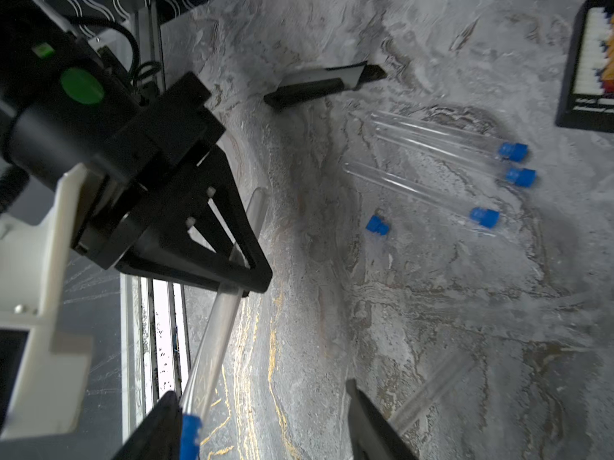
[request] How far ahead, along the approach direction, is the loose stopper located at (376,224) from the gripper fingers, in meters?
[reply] 0.213 meters
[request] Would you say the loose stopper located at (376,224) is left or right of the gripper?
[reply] Right
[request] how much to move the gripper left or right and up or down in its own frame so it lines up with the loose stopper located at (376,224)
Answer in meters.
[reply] Right: 0.111 meters and down: 0.023 meters
